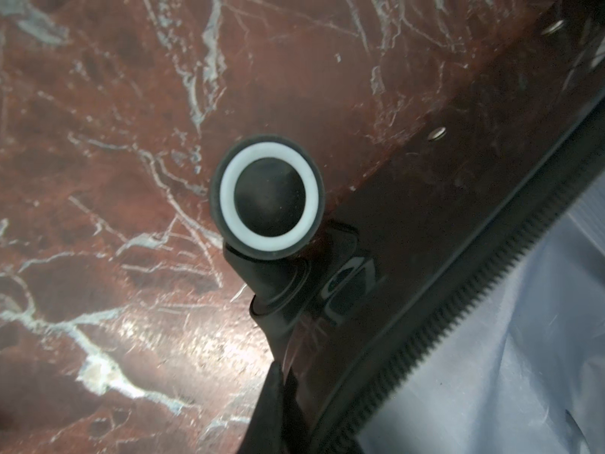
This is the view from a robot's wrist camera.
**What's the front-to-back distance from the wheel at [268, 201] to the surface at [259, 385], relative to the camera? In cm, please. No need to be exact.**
7

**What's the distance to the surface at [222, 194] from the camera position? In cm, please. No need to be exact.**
11

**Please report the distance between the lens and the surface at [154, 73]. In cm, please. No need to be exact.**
14

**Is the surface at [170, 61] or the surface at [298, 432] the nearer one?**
surface at [298, 432]

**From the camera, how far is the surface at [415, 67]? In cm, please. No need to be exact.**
18

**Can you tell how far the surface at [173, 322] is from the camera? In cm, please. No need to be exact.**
16

